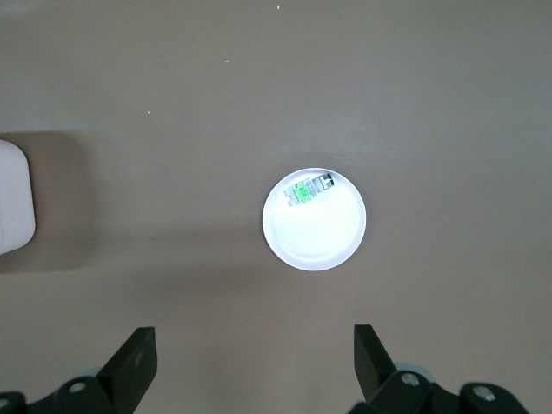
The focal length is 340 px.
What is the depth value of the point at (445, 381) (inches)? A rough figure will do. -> Looks like 25 inches.
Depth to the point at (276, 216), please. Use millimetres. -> Its depth is about 613 millimetres.
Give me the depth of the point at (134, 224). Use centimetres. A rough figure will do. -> The point at (134, 224) sits about 62 centimetres away.
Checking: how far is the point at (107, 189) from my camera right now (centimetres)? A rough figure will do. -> Estimated at 62 centimetres.
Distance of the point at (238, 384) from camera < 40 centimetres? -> no
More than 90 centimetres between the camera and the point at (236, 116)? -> no
